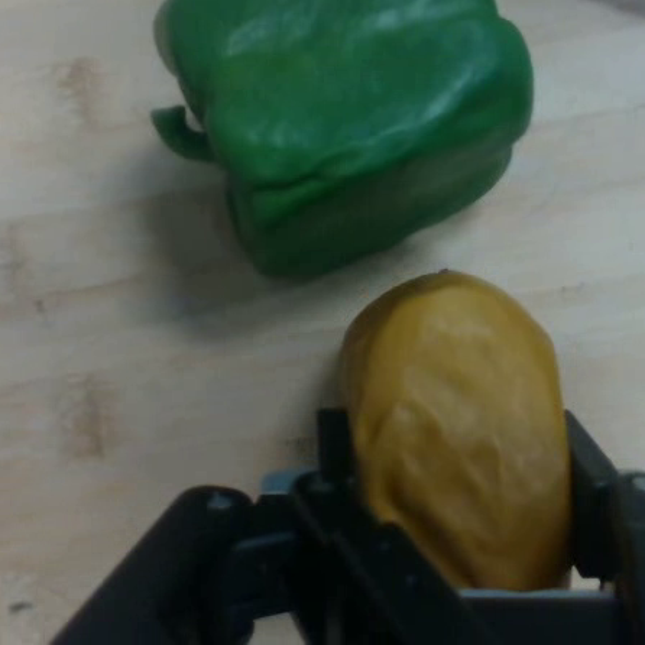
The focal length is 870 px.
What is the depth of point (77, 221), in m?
0.256
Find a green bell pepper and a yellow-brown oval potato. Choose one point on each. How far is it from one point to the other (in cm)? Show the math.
Green bell pepper: at (359, 84), depth ≈ 19.5 cm
Yellow-brown oval potato: at (449, 369), depth ≈ 16.3 cm
Gap across the image ≈ 6.3 cm
Depth gap = 19.5 − 16.3 = 3.2 cm
Total distance = √(gap across the image² + depth gap²) = √(6.3² + 3.2²) = 7.1 cm
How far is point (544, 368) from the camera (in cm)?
16.8
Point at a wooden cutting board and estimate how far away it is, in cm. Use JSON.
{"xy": [65, 352], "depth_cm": 24.7}
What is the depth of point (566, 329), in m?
0.241
